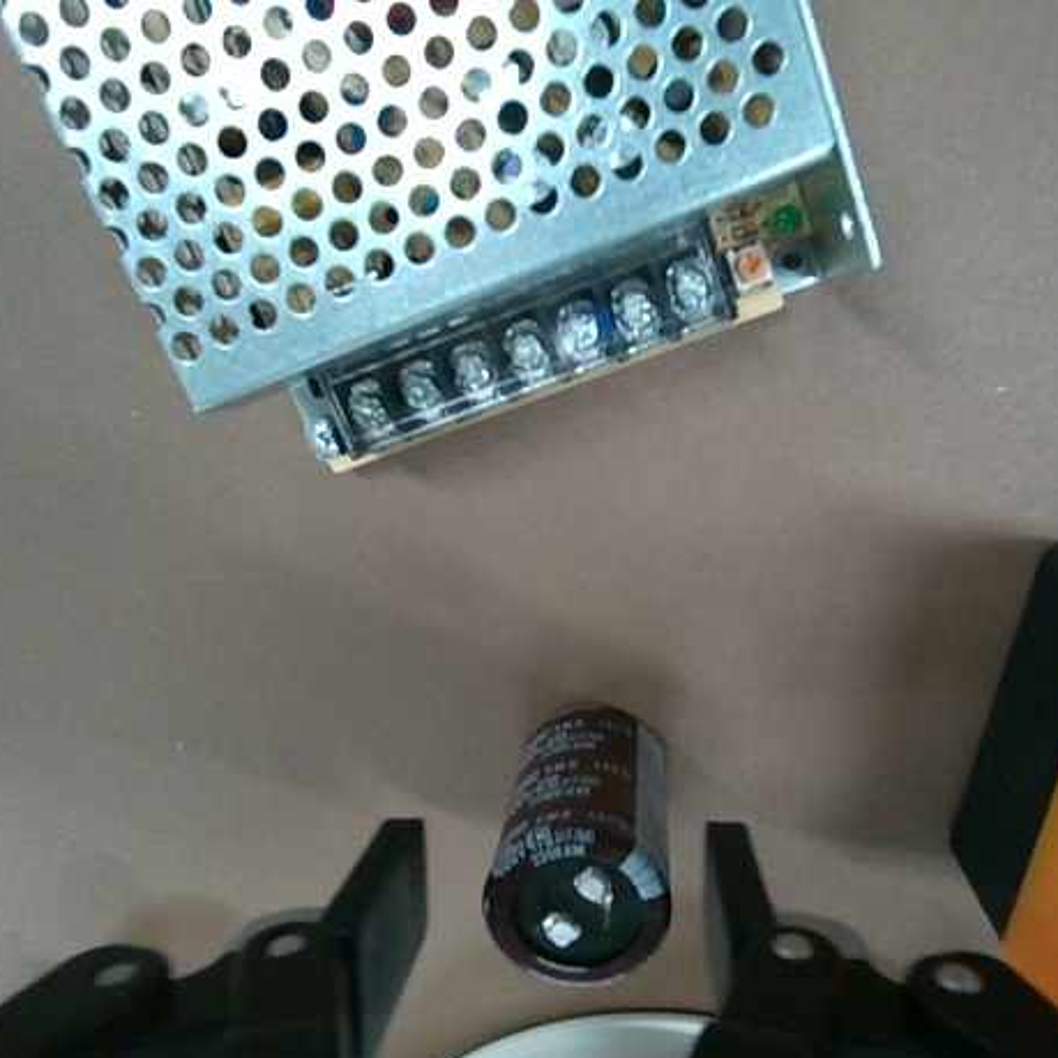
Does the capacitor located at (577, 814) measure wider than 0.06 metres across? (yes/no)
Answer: No.
